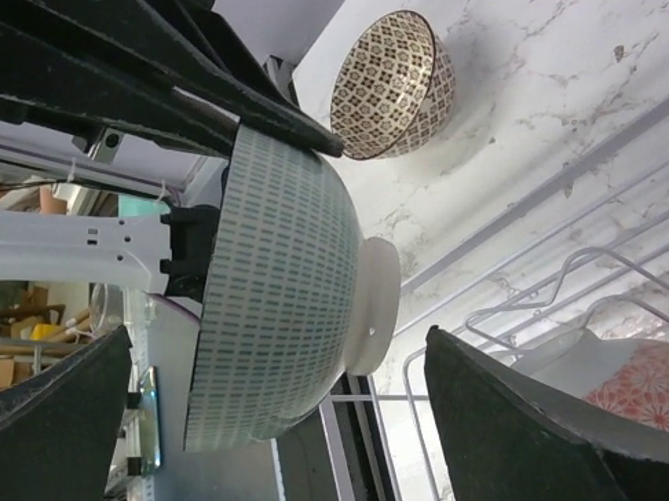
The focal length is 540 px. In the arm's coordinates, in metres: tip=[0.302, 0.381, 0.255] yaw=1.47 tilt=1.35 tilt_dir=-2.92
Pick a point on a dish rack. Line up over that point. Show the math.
Dish rack: at (571, 263)
Spot straight below the gripper: (357, 353)
Error right in the picture ~ -0.028 m, ignoring height (the point only appears right of the landing spot because of the viewpoint)
Error up in the picture ~ 0.079 m
Picture right, in the arm's axes = (cos(yaw), sin(yaw)) = (cos(1.47), sin(1.47)) = (0.101, 0.995)
Picture up, in the arm's axes = (-sin(yaw), cos(yaw)) = (-0.995, 0.101)
Move = error right * picture right + error up * picture up = -0.028 * (0.101, 0.995) + 0.079 * (-0.995, 0.101) = (-0.081, -0.020) m
Goal = tip + move = (0.302, 0.381) + (-0.081, -0.020) = (0.221, 0.361) m
Distance to move = sqrt((-0.081)**2 + (-0.020)**2) = 0.083 m
Lined up before moving (within 0.02 m)? 0.083 >= 0.02, so no
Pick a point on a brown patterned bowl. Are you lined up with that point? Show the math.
Brown patterned bowl: at (394, 84)
Spot straight below the gripper: (357, 353)
Error right in the picture ~ -0.138 m, ignoring height (the point only appears right of the landing spot because of the viewpoint)
Error up in the picture ~ 0.269 m
Picture right, in the arm's axes = (cos(yaw), sin(yaw)) = (cos(1.47), sin(1.47)) = (0.101, 0.995)
Picture up, in the arm's axes = (-sin(yaw), cos(yaw)) = (-0.995, 0.101)
Move = error right * picture right + error up * picture up = -0.138 * (0.101, 0.995) + 0.269 * (-0.995, 0.101) = (-0.282, -0.110) m
Goal = tip + move = (0.302, 0.381) + (-0.282, -0.110) = (0.020, 0.271) m
Distance to move = sqrt((-0.282)**2 + (-0.110)**2) = 0.303 m
Lined up (within 0.02 m)? 0.303 >= 0.02, so no
